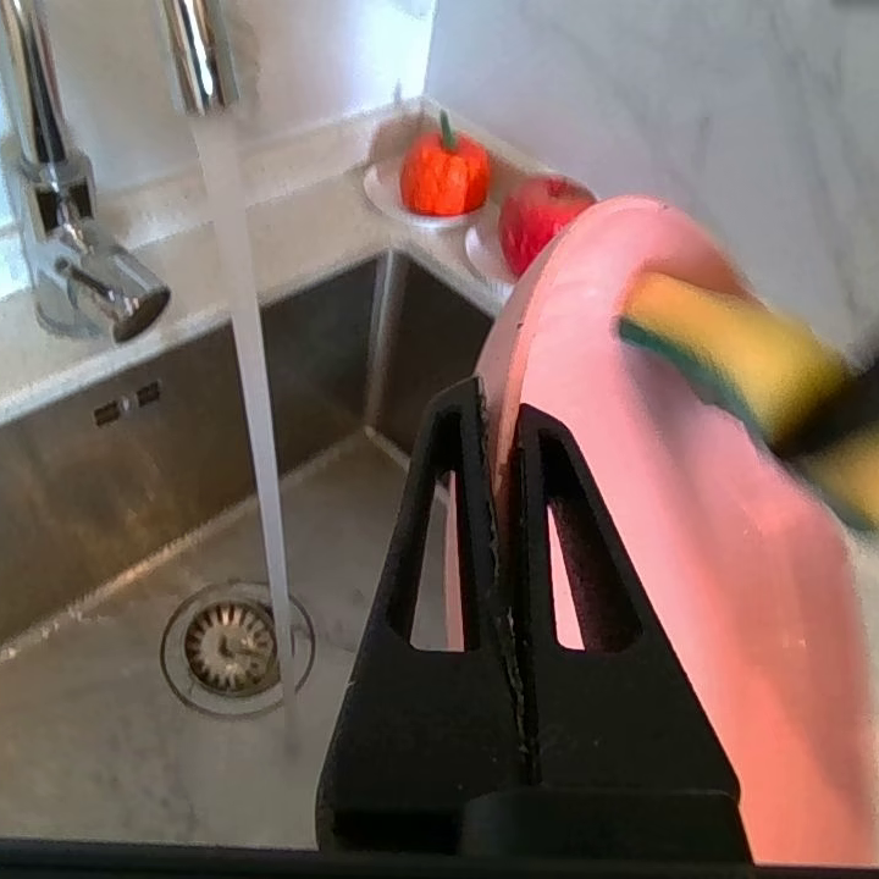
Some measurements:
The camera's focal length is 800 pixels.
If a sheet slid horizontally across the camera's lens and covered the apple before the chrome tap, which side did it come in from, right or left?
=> Right
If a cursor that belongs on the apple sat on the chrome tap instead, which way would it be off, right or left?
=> Left
